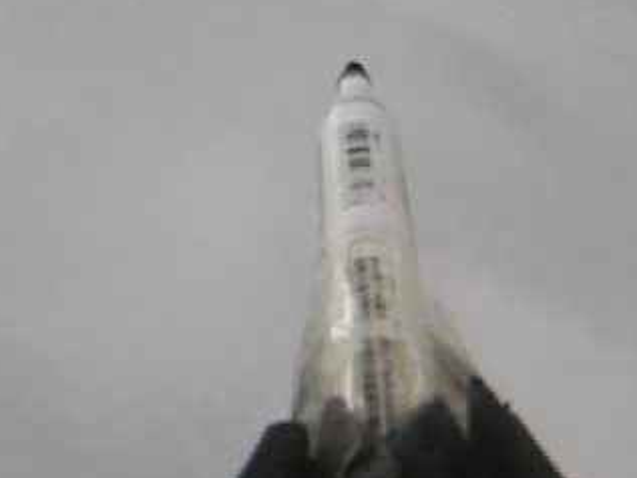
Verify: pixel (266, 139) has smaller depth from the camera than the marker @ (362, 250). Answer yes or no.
No.
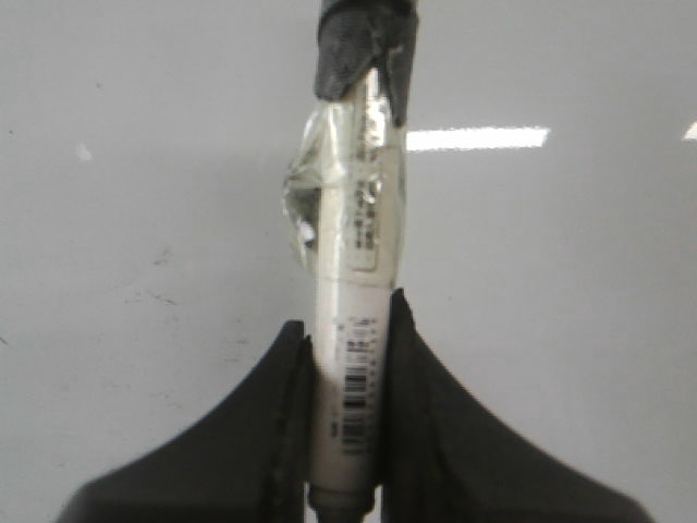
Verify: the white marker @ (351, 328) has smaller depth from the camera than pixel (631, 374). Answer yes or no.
Yes.
